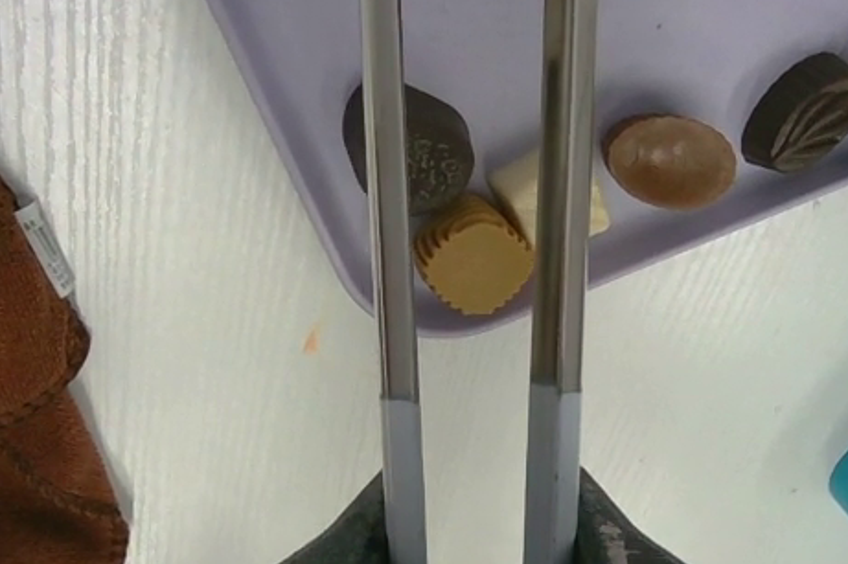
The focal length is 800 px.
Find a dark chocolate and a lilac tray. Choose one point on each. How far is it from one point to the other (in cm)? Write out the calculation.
Dark chocolate: pixel (804, 116), depth: about 21.6 cm
Lilac tray: pixel (727, 0), depth: about 20.7 cm
Offset across the image: about 3.6 cm
Depth offset = 21.6 - 20.7 = 0.9 cm
Total distance = sqrt(offset across the image^2 + depth offset^2) = sqrt(3.6^2 + 0.9^2) = 3.7 cm
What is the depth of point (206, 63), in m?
0.183
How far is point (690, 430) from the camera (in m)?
0.304
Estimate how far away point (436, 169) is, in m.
0.194
